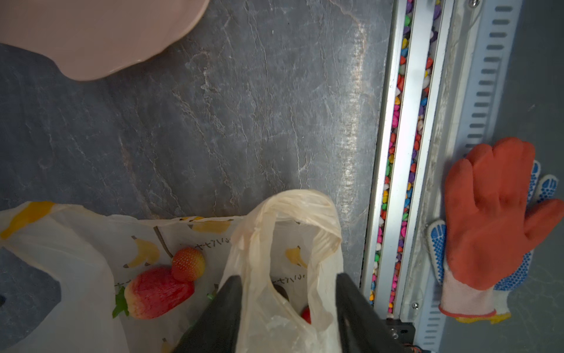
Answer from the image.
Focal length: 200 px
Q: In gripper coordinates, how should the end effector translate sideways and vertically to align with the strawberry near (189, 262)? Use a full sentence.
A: The in-plane displacement from the gripper axis to the strawberry near (189, 262) amounts to 11.4 cm left and 10.8 cm down.
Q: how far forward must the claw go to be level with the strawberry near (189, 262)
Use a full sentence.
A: The approach-axis offset between the TCP and the strawberry near (189, 262) is 10.9 cm.
